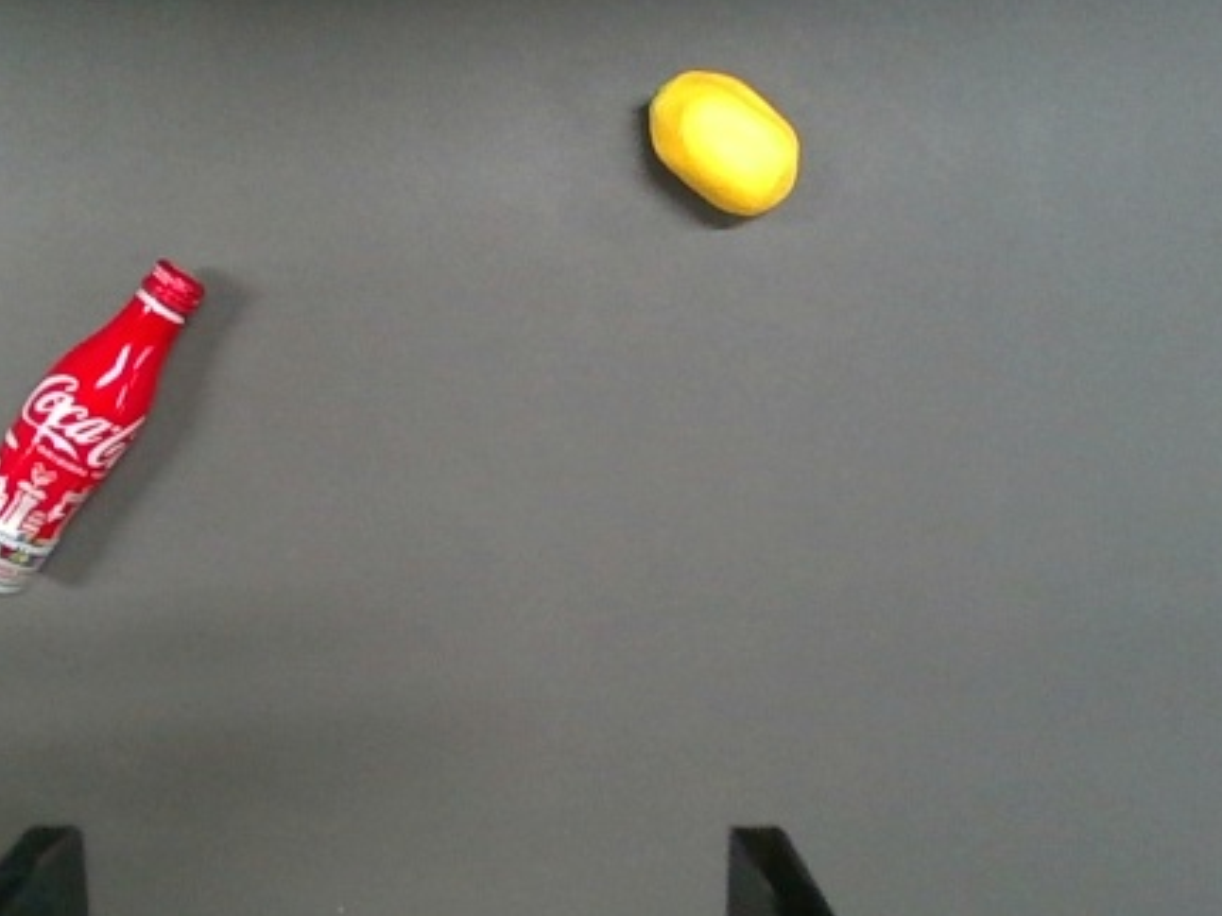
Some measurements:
Input: Which is nearer to bumping into the top border of the picture: the red cola bottle at (66, 432) or the yellow lemon?
Output: the yellow lemon
Input: If the red cola bottle at (66, 432) were nudged slightly to the right from the camera's view, would the red cola bottle at (66, 432) and the yellow lemon end up further apart or closer together?
Output: closer together
Input: If the gripper were lined up over the yellow lemon but meant to reach the red cola bottle at (66, 432), which way should it shift in the image, right or left?
Output: left
